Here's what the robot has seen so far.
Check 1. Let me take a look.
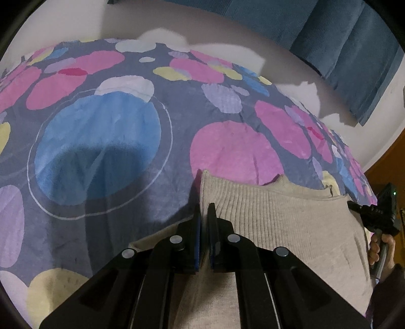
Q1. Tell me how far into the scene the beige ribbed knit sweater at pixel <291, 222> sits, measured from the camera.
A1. approx. 16.1 cm

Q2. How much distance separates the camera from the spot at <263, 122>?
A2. approx. 23.7 cm

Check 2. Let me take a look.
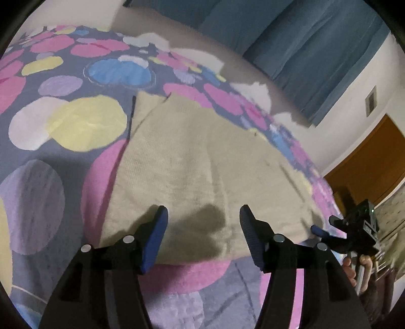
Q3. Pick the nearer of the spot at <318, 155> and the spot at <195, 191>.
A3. the spot at <195, 191>

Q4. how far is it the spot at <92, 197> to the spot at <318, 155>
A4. approx. 187.8 cm

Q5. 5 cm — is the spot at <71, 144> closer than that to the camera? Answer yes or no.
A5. no

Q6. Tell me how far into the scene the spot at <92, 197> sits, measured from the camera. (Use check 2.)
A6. approx. 9.8 cm

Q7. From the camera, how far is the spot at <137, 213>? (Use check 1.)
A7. approx. 9.6 cm

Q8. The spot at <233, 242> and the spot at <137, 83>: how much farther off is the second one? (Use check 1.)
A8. approx. 9.6 cm

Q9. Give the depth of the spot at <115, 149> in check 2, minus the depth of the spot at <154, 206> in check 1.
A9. 3.3 cm

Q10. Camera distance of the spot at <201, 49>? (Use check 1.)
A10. approx. 38.0 cm

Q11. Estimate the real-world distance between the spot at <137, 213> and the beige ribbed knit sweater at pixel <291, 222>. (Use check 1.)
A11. approx. 16.9 cm

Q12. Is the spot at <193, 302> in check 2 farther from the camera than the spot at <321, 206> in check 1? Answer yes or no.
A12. no

